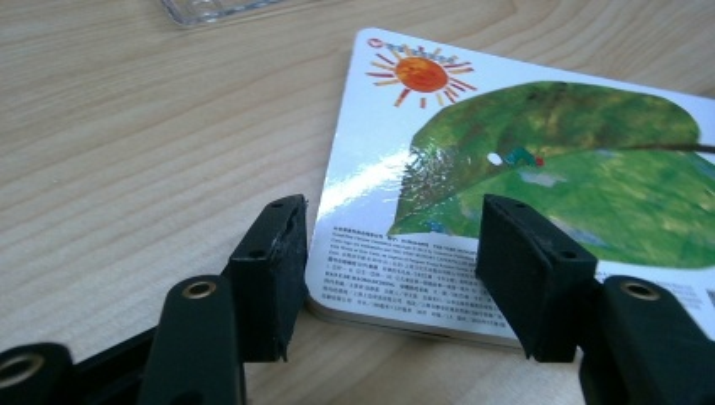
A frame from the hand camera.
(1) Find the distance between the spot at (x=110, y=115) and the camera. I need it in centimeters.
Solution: 12.9
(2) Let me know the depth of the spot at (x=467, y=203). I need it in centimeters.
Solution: 11.1
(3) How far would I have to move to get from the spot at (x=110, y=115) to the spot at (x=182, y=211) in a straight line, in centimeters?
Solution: 5.0
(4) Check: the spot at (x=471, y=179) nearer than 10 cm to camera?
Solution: no
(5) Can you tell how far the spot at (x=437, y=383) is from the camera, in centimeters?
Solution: 10.0
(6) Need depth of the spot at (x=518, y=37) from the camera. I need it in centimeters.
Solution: 20.5
